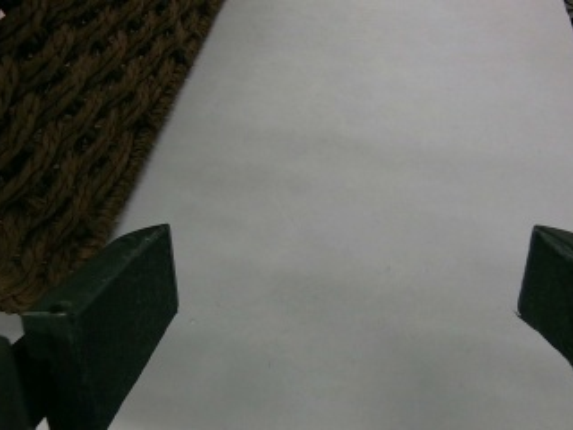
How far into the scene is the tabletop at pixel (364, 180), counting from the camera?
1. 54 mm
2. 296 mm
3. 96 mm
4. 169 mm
4
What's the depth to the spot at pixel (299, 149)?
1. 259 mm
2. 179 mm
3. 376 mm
2
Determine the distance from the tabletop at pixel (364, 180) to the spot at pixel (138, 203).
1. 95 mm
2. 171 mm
1
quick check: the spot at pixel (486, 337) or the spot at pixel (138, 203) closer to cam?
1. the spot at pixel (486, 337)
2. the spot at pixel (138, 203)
1
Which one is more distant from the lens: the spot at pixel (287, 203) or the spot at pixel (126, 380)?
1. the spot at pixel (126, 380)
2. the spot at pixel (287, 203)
2
